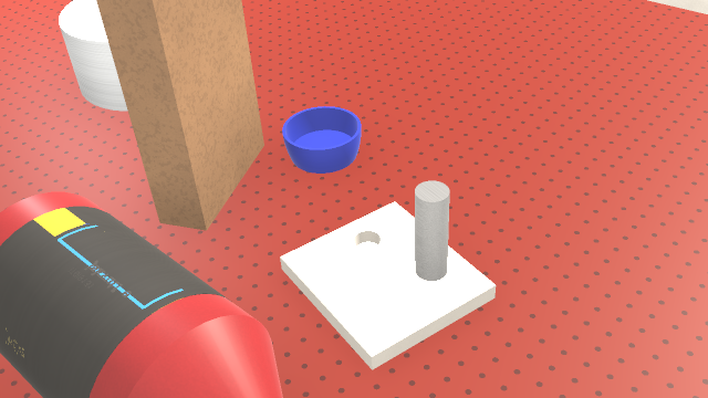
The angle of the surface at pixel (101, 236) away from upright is 68°.
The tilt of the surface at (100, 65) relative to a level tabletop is 90°.
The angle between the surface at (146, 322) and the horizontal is 6°.
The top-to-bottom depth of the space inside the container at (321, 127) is 1.4 cm.
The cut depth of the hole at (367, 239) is 0.7 cm.
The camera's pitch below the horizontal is 39°.
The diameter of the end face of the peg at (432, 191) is 1.4 cm.
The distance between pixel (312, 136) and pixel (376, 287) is 13.2 cm.
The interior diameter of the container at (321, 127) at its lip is 4.0 cm.
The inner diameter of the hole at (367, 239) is 1.2 cm.
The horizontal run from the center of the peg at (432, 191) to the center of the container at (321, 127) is 11.7 cm.
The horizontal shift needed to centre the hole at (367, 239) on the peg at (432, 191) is 3.6 cm.
